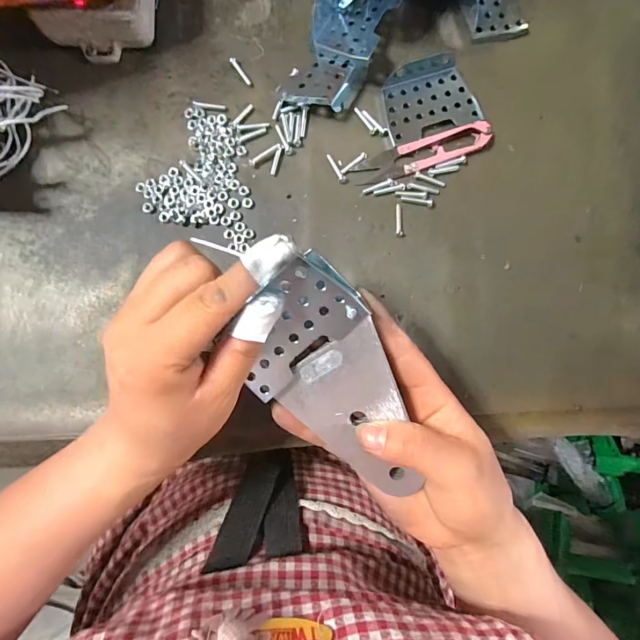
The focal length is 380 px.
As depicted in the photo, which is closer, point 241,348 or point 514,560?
point 241,348

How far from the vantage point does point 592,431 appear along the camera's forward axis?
11.21 inches

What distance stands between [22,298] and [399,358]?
24.8 cm

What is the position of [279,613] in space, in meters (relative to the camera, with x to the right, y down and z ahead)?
(-0.021, 0.149, 0.195)

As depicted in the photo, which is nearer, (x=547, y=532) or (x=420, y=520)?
(x=420, y=520)

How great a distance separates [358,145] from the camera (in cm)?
28.0

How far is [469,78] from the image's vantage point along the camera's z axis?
288mm

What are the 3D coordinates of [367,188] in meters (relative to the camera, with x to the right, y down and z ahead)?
(0.034, -0.094, 0.274)

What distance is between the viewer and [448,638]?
18.5cm

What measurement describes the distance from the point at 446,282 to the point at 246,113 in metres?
0.188

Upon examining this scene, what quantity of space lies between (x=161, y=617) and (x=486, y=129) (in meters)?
0.358

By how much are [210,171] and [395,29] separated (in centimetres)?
17.8

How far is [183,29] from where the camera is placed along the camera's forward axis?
279 millimetres

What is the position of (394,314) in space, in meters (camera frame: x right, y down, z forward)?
(0.053, -0.004, 0.270)

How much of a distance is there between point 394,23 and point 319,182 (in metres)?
0.140

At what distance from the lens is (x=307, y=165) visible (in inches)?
10.84

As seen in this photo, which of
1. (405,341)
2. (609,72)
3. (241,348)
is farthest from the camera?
(609,72)

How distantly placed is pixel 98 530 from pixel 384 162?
0.284 m

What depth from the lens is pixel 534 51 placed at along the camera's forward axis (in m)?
0.294

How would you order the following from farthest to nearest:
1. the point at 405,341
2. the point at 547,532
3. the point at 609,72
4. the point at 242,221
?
the point at 547,532
the point at 609,72
the point at 242,221
the point at 405,341

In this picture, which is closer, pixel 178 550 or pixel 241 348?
pixel 241 348

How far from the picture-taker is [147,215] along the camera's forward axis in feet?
0.874

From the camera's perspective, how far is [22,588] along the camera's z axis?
0.192 metres
